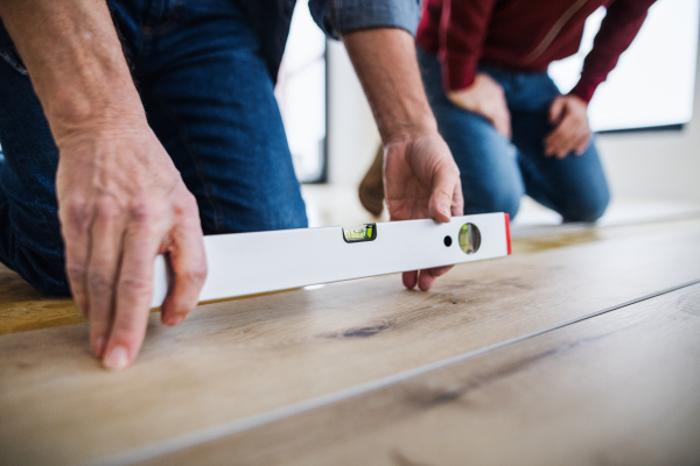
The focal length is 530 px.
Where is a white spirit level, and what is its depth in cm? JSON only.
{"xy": [340, 252], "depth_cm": 53.8}
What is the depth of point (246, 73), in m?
0.789
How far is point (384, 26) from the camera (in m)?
0.735
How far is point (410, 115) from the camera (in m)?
0.715
